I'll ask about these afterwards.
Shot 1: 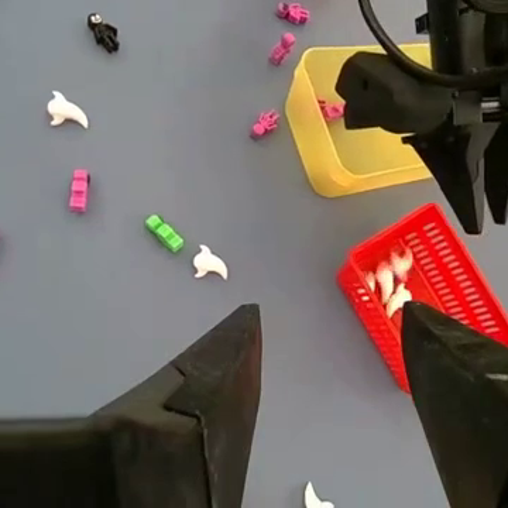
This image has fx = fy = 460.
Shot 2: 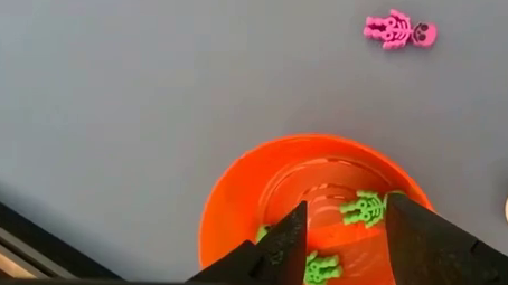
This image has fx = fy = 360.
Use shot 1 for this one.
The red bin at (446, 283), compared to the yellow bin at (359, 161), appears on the right side in the image.
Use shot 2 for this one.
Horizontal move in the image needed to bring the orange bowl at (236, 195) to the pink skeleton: right.
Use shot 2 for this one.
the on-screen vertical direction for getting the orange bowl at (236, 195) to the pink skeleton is up
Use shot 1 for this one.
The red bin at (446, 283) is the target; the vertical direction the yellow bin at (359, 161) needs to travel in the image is down.
